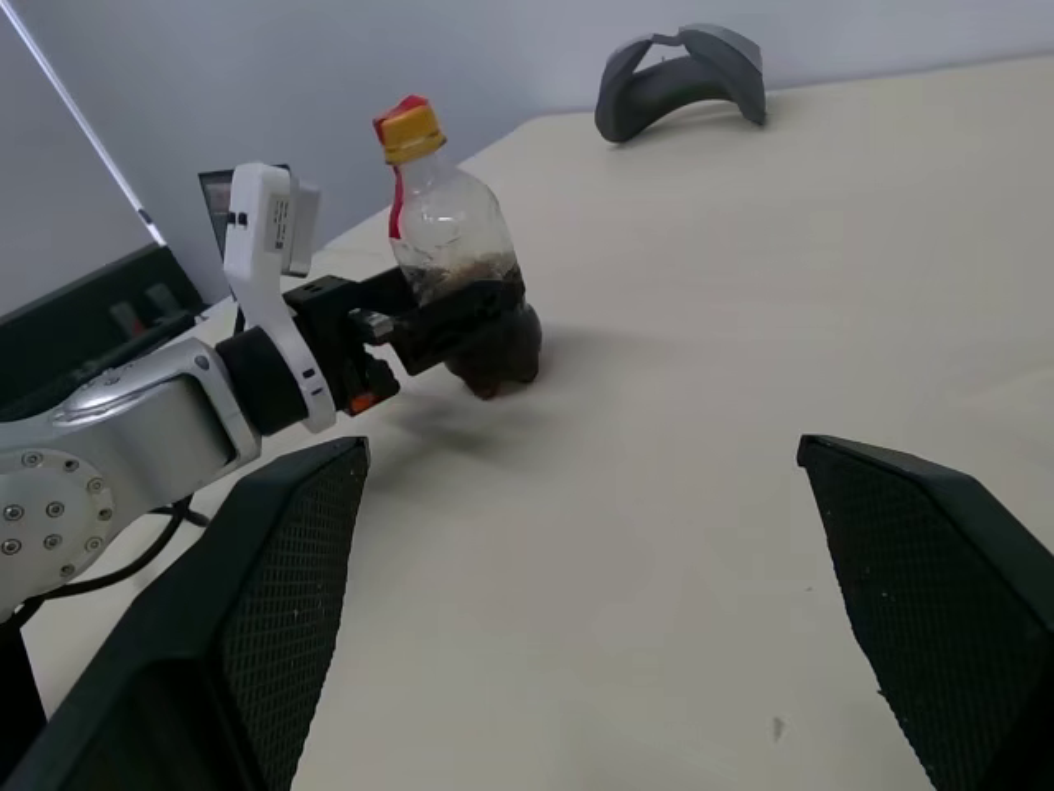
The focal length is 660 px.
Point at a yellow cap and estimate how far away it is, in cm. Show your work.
Pixel: (407, 131)
Opposite edges: (382, 141), (435, 117)
Apparent size = √((435 − 382)² + (141 − 117)²) = 58 px
Physical size ≈ 2.7 cm
Depth = focal length × physical size / apparent size = 660 × 2.7 / 58 = 30.7 cm
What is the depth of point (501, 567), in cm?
27.1
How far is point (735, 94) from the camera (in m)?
0.535
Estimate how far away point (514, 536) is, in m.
0.281
